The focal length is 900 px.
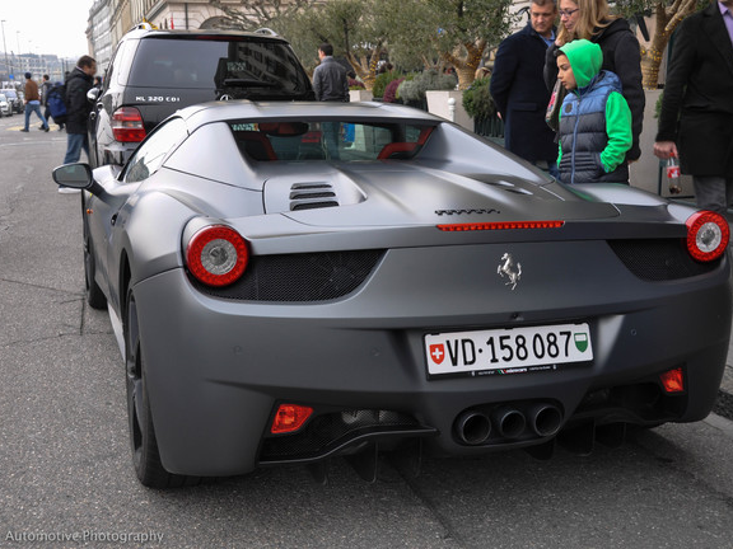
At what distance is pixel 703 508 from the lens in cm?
291

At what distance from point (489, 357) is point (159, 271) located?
39.4 inches

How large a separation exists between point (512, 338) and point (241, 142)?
4.93 ft

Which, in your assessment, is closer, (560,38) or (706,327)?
(706,327)

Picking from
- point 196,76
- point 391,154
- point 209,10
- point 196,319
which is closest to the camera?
point 196,319

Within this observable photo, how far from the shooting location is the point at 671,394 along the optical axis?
2.89 metres

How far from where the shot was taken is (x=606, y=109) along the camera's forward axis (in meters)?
4.50

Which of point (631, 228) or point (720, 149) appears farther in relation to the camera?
point (720, 149)

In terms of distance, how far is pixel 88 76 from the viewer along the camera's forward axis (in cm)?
1324

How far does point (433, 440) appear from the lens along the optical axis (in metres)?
2.61

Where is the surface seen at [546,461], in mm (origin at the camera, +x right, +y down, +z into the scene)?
(654, 681, 3274)

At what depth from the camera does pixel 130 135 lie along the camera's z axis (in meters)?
8.10

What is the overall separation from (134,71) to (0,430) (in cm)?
516

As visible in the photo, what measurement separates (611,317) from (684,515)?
707 millimetres

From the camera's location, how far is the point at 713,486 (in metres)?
3.11

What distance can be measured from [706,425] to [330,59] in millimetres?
10413

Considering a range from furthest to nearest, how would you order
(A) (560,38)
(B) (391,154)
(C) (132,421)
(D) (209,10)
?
1. (D) (209,10)
2. (A) (560,38)
3. (B) (391,154)
4. (C) (132,421)

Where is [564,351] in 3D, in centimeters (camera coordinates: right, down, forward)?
(58, 23, 265)

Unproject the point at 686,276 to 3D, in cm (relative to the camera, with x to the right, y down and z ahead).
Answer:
(103, 1, 290)

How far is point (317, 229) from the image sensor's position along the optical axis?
8.46ft

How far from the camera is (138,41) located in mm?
8381

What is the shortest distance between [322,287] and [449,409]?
0.50m
